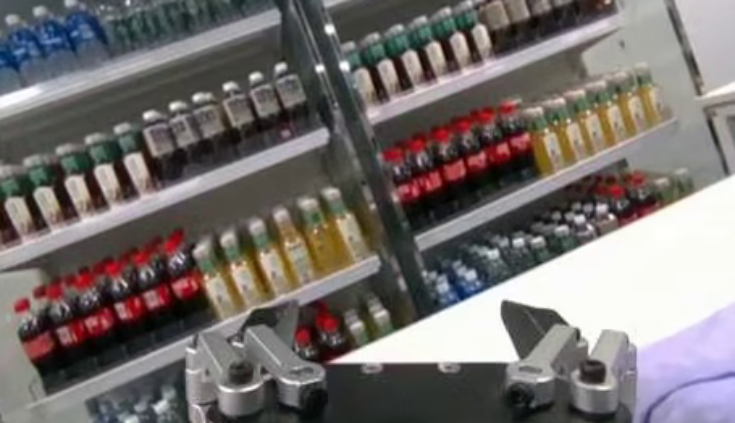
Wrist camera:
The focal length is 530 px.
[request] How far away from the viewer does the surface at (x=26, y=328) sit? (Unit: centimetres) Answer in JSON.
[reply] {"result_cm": 126.9}
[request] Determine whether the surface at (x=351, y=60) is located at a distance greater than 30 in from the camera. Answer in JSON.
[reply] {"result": true}
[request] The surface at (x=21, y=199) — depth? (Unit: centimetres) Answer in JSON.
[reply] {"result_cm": 128.1}
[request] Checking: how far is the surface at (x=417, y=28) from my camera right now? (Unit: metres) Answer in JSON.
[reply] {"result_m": 1.453}
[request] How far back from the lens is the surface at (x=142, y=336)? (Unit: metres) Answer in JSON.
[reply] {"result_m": 1.326}
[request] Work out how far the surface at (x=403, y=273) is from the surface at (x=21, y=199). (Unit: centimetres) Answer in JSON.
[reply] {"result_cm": 94.5}
